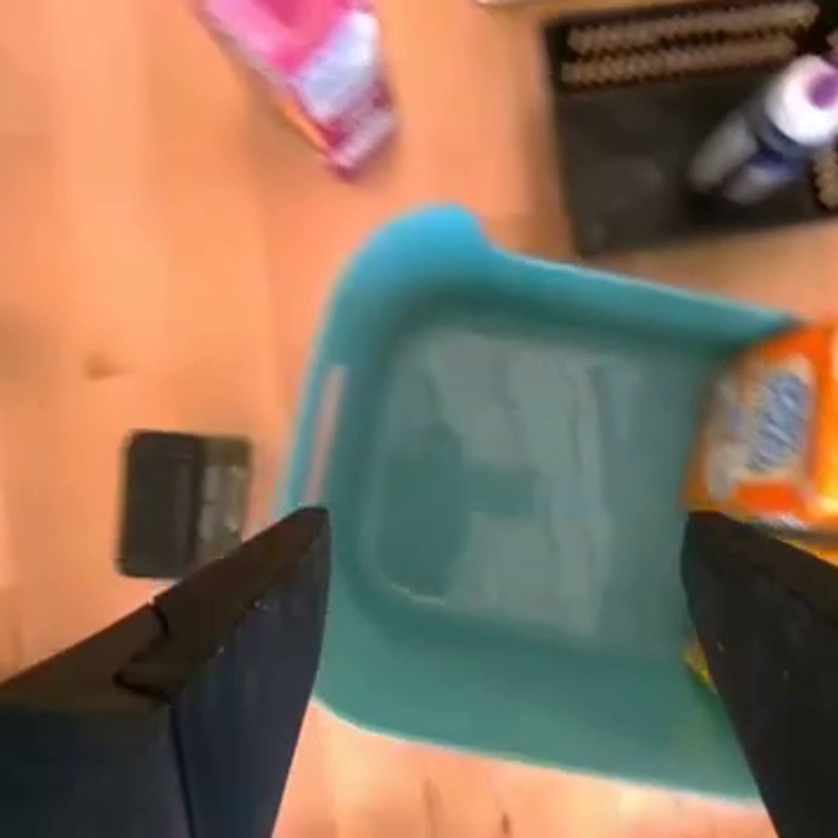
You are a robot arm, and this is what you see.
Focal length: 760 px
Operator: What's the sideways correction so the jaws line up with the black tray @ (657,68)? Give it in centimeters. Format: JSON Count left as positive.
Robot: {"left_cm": -9.6}
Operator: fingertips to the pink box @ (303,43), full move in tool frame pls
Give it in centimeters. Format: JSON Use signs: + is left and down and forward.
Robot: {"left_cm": 5.9, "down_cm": -8.5, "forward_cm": 19.4}
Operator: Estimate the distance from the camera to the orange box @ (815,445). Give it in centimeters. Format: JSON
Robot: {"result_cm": 26.2}
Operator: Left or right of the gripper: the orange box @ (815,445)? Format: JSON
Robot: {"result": "right"}
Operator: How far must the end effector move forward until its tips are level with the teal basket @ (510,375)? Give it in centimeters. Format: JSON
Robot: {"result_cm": 26.5}
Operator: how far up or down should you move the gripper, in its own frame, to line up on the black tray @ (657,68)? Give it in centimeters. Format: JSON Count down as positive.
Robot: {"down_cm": -8.6}
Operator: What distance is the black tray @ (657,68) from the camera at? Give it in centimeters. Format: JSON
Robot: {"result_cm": 37.6}
